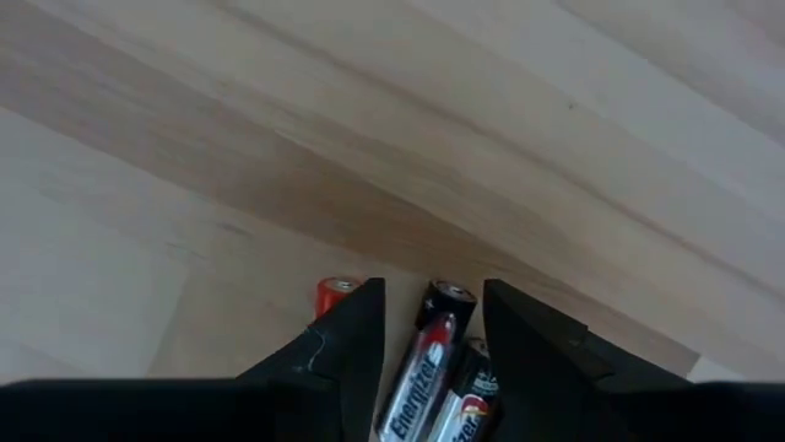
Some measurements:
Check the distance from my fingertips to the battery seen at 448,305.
0.007 m.
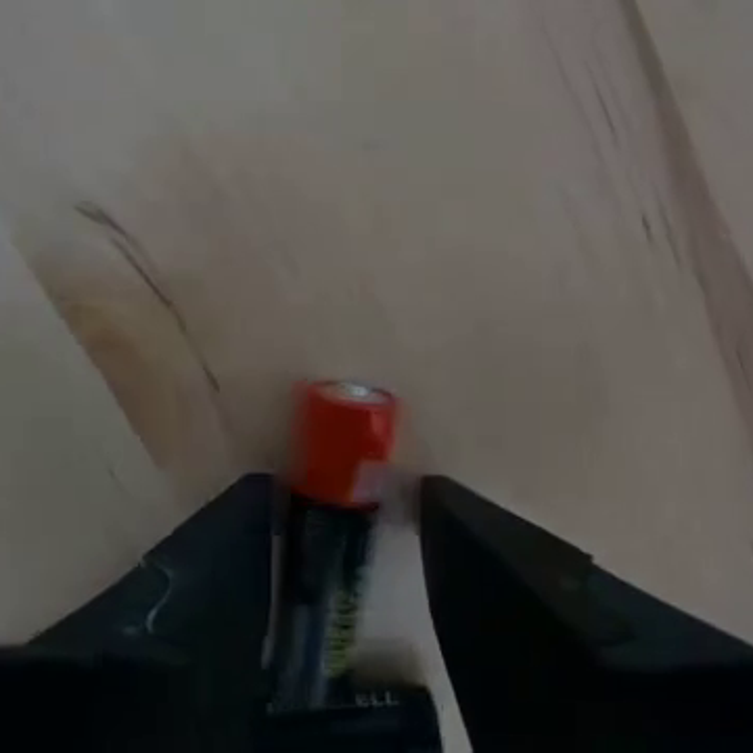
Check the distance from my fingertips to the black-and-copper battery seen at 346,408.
0.019 m.
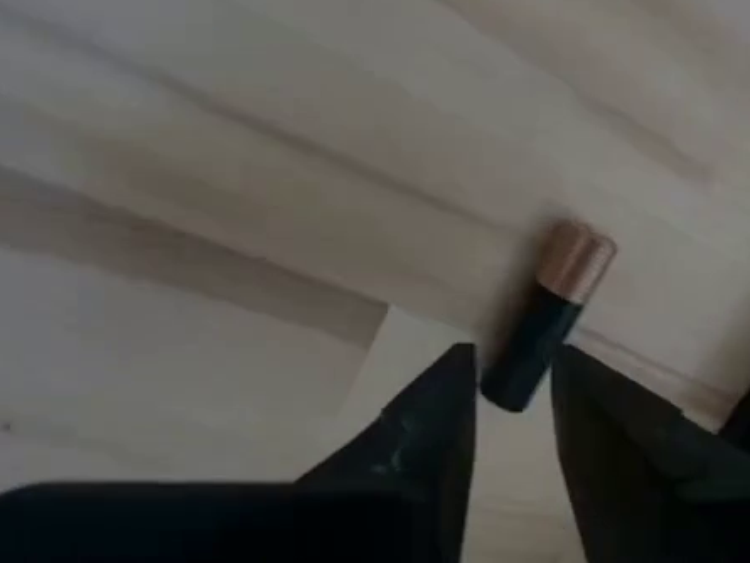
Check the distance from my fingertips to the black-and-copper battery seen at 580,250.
0.040 m.
